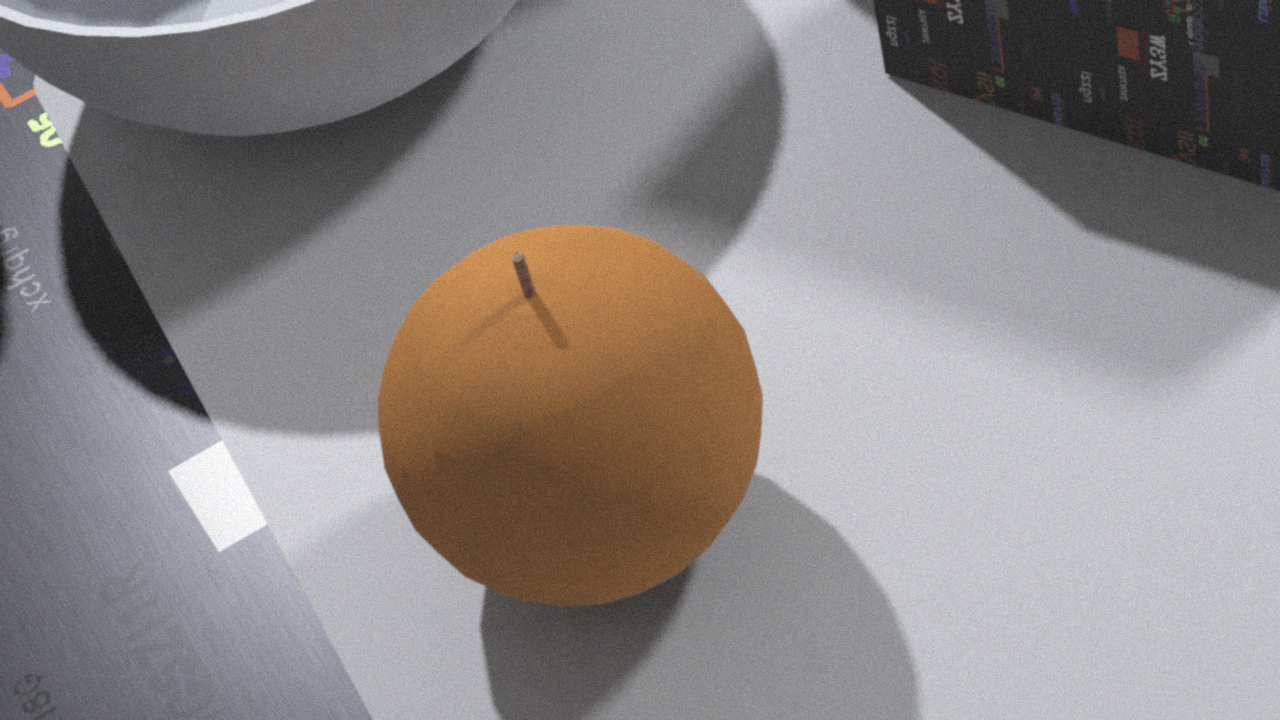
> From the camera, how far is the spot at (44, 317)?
59.2 centimeters
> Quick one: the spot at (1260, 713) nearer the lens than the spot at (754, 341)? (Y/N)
Y
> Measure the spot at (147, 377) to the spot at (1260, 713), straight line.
27.0 centimeters
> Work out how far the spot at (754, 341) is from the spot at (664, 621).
7.7 centimeters
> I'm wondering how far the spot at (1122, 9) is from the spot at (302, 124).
20.0 centimeters
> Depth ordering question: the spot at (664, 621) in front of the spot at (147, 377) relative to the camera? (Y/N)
Y
